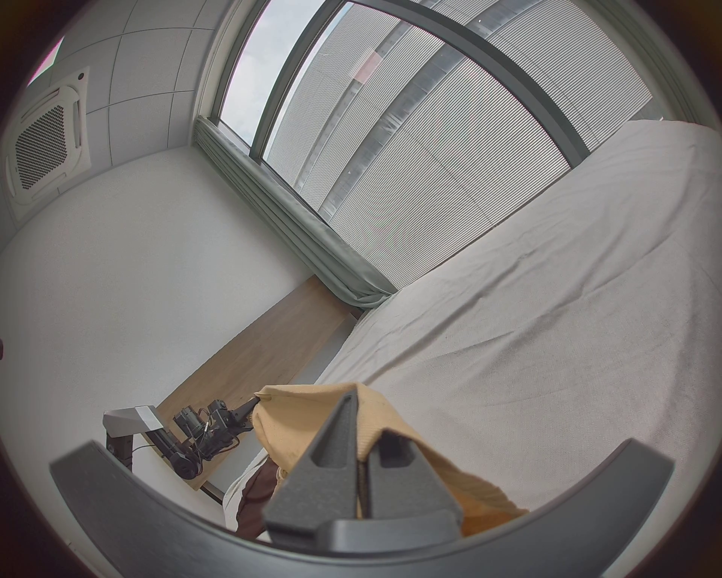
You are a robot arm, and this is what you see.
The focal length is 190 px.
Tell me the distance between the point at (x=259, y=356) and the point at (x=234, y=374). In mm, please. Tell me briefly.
Around 167 millimeters.
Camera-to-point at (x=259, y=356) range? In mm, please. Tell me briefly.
I'd estimate 955 millimeters.
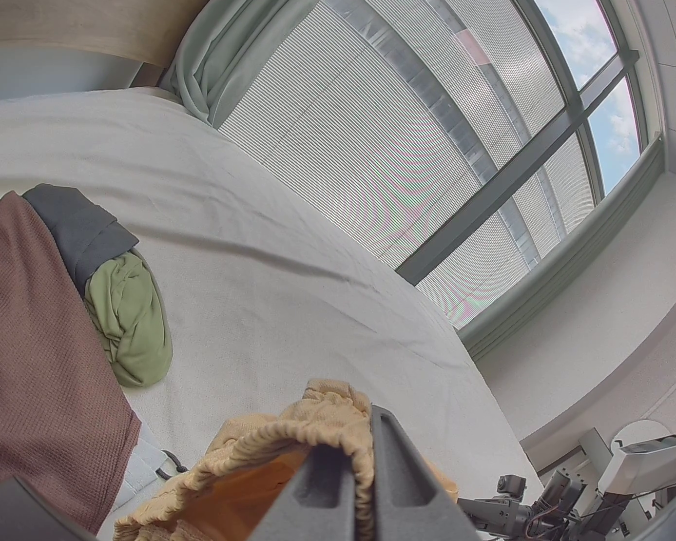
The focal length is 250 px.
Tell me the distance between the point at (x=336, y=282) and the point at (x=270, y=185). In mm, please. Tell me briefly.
Around 486 millimeters.
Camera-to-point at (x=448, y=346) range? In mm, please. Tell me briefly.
I'd estimate 1073 millimeters.
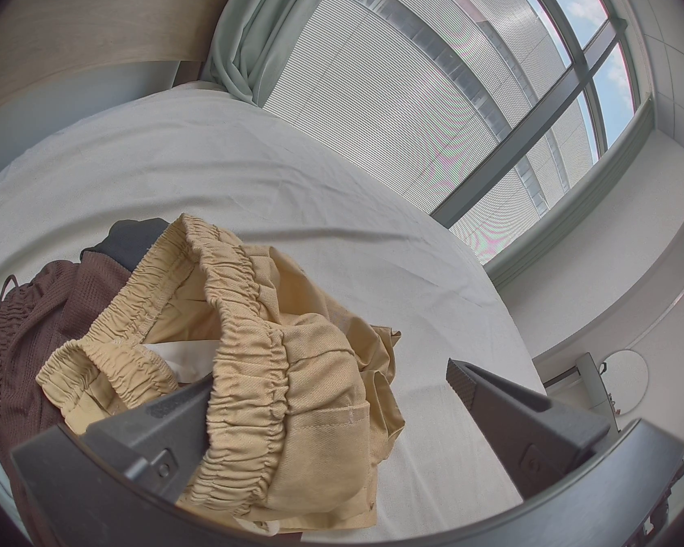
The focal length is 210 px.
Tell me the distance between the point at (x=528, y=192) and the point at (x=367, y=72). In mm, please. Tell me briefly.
Around 1393 millimeters.
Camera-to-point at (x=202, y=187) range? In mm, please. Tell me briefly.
I'd estimate 283 millimeters.
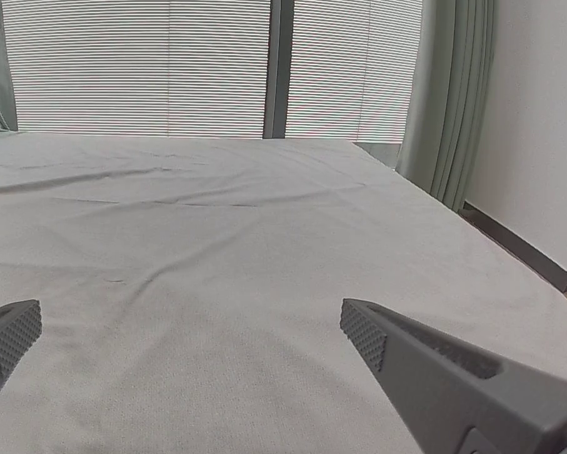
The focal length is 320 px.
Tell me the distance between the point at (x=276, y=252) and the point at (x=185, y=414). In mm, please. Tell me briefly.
Around 373 millimeters.
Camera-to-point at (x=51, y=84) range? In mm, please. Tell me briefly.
I'd estimate 1147 millimeters.
